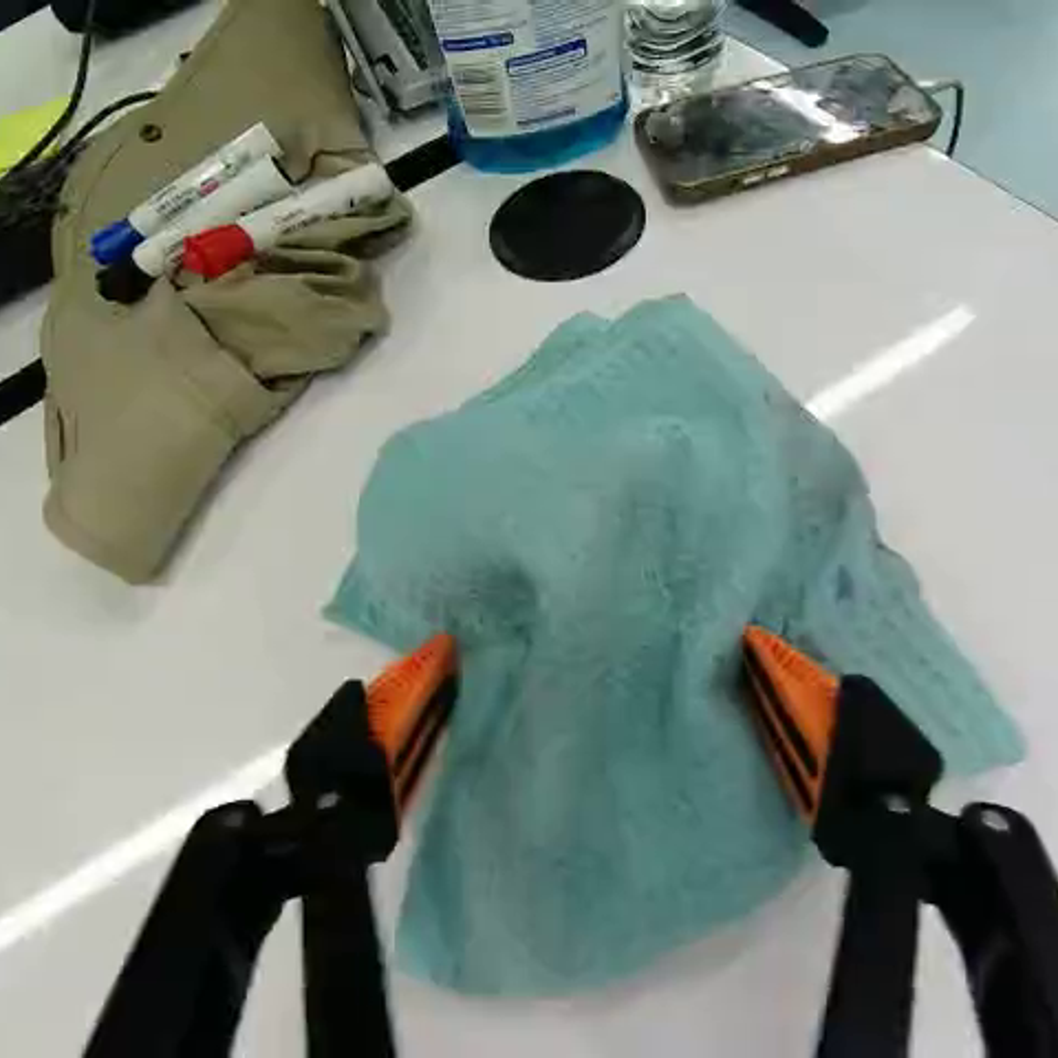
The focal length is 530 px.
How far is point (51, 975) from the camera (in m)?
0.180
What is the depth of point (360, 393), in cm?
27.0
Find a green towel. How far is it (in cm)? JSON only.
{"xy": [627, 519], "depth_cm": 17.2}
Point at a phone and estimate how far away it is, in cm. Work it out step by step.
Location: (792, 124)
Edges: (647, 162), (919, 87)
Span in the image = sqrt((919 - 647)^2 + (162 - 87)^2) = 282 px
Physical span: about 16.6 cm
Depth = focal length * physical span / span in the image = 530 * 16.6 / 282 = 31.2 cm
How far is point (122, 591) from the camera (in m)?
0.240
